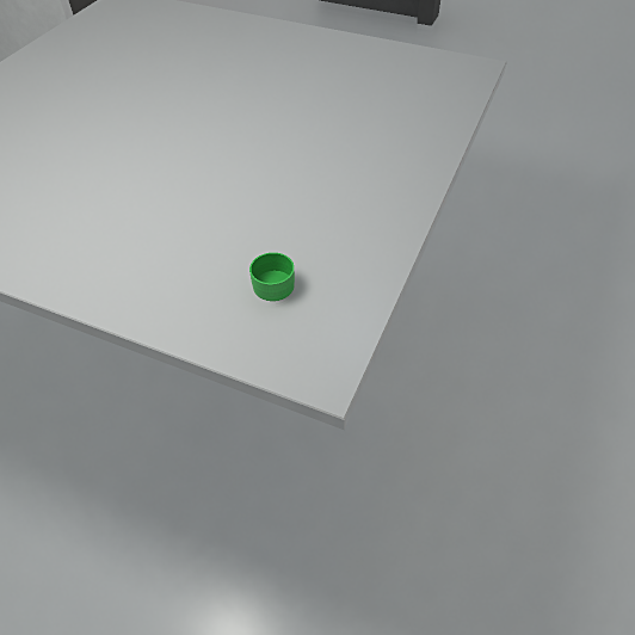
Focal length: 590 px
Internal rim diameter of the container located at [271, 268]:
62 mm
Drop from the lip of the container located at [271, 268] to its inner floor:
36 mm
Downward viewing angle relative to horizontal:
51°
